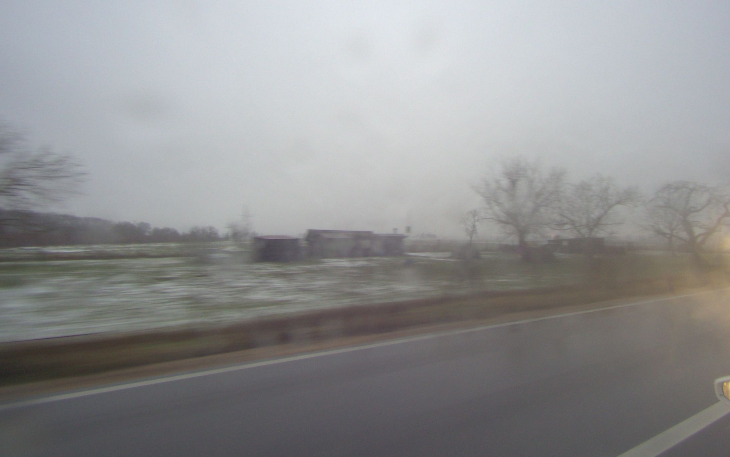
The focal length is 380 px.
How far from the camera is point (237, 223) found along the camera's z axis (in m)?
37.5

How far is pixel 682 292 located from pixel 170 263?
30.0 m

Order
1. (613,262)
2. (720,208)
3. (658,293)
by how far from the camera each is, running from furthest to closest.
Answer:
1. (720,208)
2. (613,262)
3. (658,293)

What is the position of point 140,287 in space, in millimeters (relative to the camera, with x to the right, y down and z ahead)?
(-10287, 2597, 17355)

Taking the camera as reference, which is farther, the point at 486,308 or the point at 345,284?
the point at 345,284

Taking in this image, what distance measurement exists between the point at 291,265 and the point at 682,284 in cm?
2315

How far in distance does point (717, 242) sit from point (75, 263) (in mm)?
43402

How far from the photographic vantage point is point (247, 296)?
14303mm

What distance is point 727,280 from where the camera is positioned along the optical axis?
45.3 ft

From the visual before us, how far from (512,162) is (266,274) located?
25.8 meters

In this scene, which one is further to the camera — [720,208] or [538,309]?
[720,208]

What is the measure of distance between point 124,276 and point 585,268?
75.5 feet

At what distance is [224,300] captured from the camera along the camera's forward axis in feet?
43.5

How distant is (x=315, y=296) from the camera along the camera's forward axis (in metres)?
14.2

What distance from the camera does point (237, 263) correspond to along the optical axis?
96.0 ft

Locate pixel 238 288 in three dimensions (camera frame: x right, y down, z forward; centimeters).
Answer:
(-543, 248, 1631)

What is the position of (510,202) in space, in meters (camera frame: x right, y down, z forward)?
(13.97, -2.38, 36.18)

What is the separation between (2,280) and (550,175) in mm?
38610

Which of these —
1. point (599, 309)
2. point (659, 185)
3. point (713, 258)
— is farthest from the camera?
point (659, 185)

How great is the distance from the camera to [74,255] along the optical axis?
3704 centimetres

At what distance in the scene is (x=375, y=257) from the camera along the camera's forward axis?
37922 millimetres

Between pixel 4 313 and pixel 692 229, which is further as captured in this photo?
pixel 692 229

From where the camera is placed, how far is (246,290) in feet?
51.6
